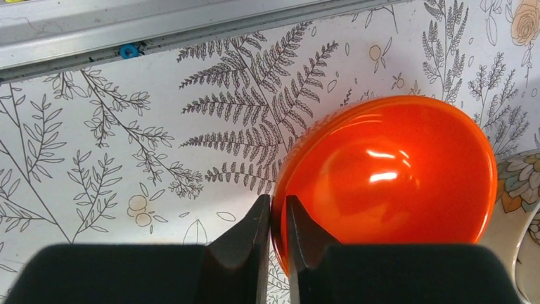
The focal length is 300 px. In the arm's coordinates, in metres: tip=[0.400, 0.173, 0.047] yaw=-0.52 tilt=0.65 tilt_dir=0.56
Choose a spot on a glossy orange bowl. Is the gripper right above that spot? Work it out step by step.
Glossy orange bowl: at (387, 173)
Spot straight below the gripper: (260, 174)
Error right in the picture: about 0.065 m
Error up in the picture: about 0.004 m
Picture right, in the arm's axes = (cos(yaw), sin(yaw)) = (cos(-0.52), sin(-0.52)) = (0.868, -0.497)
Picture up, in the arm's axes = (-sin(yaw), cos(yaw)) = (0.497, 0.868)
Move = error right * picture right + error up * picture up = 0.065 * (0.868, -0.497) + 0.004 * (0.497, 0.868) = (0.058, -0.029) m
Target = tip + move = (0.400, 0.173) + (0.058, -0.029) = (0.458, 0.144) m
Length of the move = sqrt(0.058^2 + (-0.029)^2) = 0.065 m
Lined up (within 0.02 m)? 0.065 >= 0.02, so no
